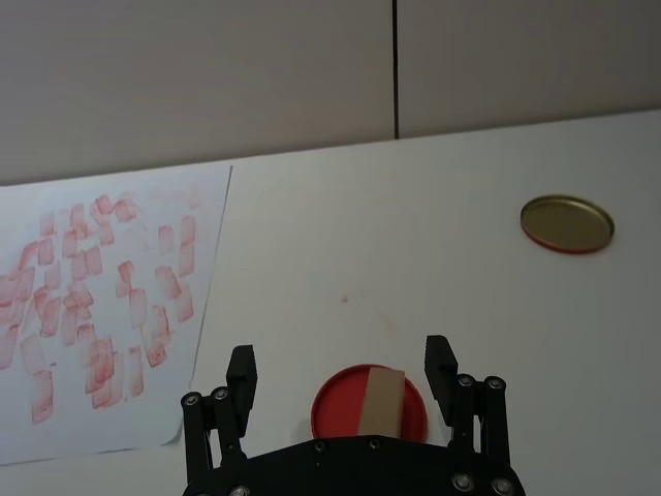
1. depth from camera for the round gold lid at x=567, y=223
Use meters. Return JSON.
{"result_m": 0.321}
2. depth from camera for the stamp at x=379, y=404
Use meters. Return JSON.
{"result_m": 0.212}
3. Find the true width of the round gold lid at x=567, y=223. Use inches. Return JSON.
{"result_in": 2.7}
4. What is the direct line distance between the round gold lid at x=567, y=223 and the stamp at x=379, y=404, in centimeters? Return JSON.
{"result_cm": 22.1}
